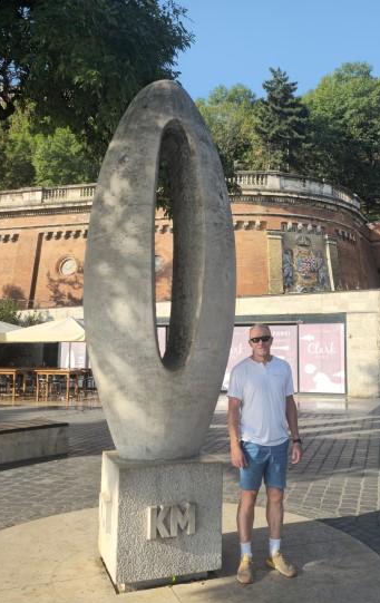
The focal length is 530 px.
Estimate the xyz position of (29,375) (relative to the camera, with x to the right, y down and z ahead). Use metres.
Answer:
(-6.59, 3.02, 21.64)

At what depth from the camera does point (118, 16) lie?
9489 millimetres

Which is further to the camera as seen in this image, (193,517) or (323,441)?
(323,441)

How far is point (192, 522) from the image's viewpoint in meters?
3.56

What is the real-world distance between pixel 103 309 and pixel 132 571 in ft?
5.67

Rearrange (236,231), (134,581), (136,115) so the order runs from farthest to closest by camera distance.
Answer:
1. (236,231)
2. (136,115)
3. (134,581)

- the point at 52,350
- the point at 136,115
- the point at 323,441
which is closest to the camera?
the point at 136,115

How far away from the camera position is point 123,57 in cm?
935

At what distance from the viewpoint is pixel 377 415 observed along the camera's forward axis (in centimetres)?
1358

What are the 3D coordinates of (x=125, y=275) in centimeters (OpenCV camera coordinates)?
(-45, -18, 369)

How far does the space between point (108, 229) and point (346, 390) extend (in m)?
16.3

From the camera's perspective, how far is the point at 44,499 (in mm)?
5675

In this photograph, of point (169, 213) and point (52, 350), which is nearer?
point (169, 213)

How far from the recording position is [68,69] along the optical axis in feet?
27.7

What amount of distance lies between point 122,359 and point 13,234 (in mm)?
31238

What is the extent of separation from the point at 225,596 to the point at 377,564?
1244mm

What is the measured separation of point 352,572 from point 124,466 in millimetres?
1752

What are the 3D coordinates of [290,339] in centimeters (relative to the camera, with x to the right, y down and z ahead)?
(369, 139, 1945)

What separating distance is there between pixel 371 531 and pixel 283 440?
179cm

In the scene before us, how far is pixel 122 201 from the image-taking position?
12.4 feet

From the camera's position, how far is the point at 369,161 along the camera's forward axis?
1779 inches

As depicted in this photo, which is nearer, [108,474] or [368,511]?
[108,474]

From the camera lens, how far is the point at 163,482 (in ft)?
11.6
